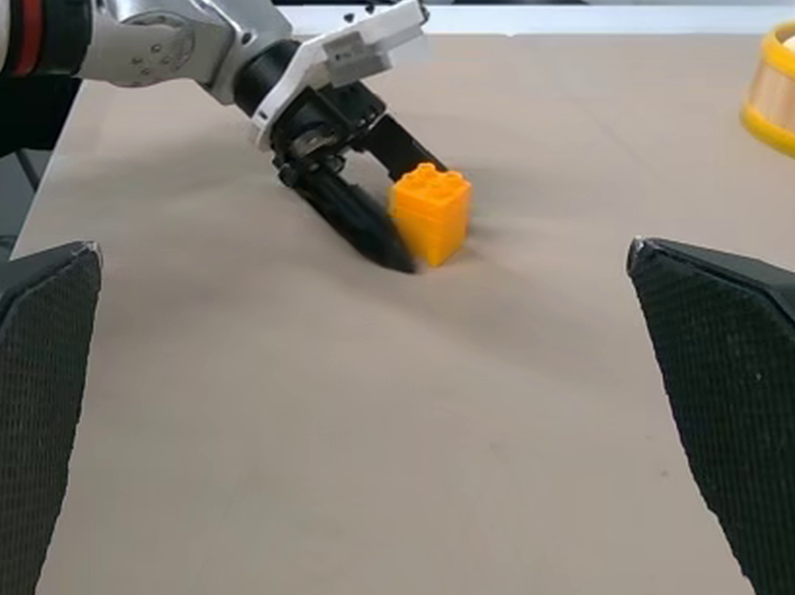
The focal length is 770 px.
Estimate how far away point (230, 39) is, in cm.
40.7
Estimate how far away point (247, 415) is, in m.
0.290
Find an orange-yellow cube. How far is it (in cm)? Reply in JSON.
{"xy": [430, 201], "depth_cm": 37.0}
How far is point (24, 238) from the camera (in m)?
0.393
